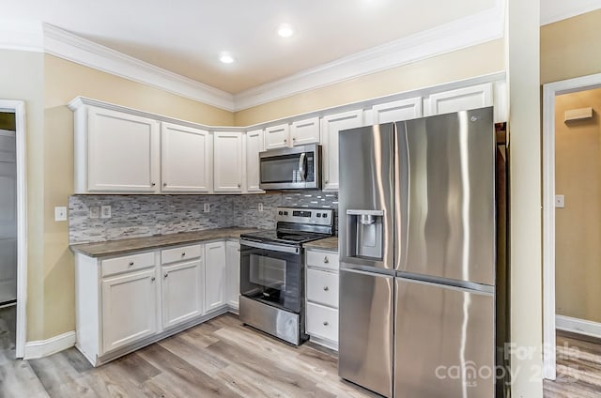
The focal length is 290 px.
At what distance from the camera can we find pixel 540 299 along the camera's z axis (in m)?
1.56

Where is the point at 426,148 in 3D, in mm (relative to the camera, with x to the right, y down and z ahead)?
(752, -299, 1728)

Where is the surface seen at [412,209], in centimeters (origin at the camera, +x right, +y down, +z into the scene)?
(68, 7, 177)

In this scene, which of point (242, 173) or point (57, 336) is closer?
point (57, 336)

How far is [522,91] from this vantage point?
1624 mm

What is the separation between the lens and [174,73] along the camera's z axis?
11.0 feet

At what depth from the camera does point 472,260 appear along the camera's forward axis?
159cm

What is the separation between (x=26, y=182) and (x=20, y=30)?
125 centimetres

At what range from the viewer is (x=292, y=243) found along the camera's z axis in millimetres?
2645

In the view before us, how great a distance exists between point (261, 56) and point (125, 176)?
1779 mm

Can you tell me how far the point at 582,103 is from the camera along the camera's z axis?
2854 mm

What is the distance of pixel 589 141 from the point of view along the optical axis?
2.81m

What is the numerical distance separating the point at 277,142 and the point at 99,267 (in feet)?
6.64

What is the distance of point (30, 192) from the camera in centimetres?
243

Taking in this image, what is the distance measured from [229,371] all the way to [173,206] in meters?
1.98

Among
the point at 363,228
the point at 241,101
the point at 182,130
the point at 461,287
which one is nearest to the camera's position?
the point at 461,287

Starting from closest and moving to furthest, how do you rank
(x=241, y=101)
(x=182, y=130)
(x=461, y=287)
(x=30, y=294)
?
(x=461, y=287) → (x=30, y=294) → (x=182, y=130) → (x=241, y=101)

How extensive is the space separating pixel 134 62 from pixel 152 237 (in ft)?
6.04

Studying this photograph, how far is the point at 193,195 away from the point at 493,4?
137 inches

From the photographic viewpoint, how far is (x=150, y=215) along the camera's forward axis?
3.22 meters

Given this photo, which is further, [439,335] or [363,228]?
[363,228]

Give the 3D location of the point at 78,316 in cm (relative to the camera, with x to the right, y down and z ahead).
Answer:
(-197, 105, 258)

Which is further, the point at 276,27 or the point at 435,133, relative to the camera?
the point at 276,27
